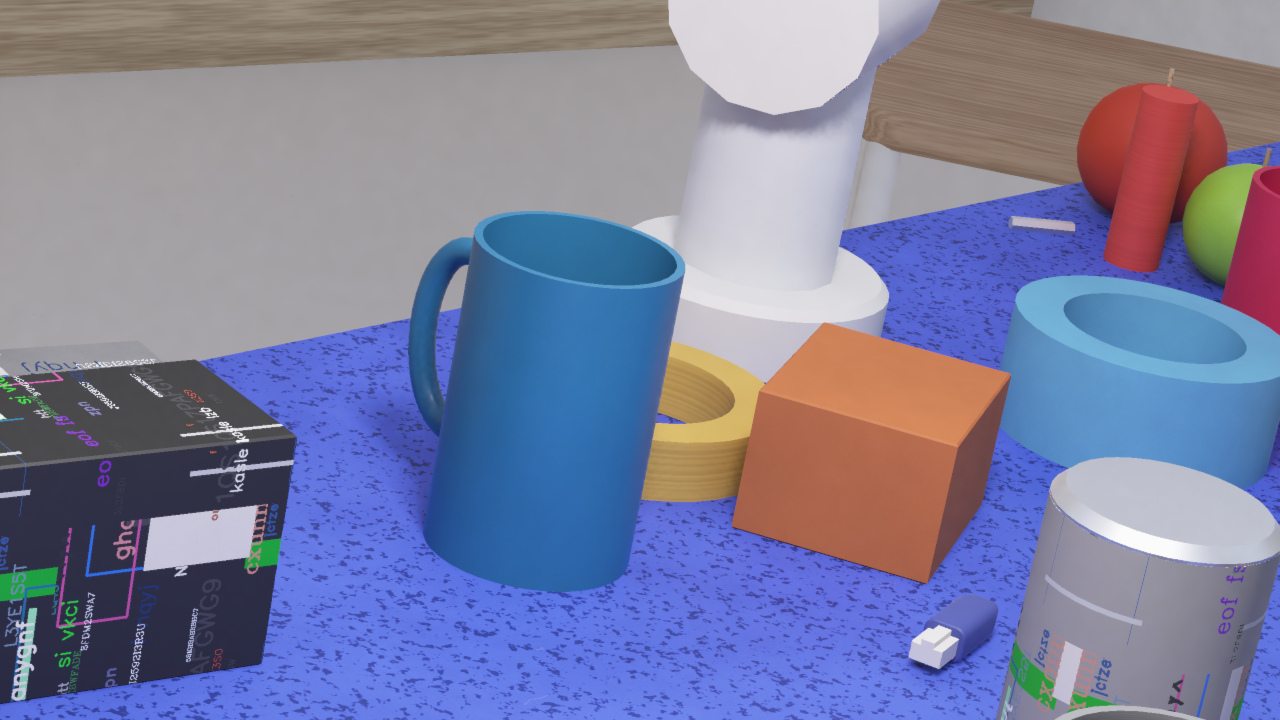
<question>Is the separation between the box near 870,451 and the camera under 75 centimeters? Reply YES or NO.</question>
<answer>NO.</answer>
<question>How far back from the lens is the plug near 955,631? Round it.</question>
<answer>125 centimeters.</answer>
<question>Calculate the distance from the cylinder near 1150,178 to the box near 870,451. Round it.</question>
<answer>43 centimeters.</answer>
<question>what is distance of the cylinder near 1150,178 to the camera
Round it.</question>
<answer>169 centimeters.</answer>
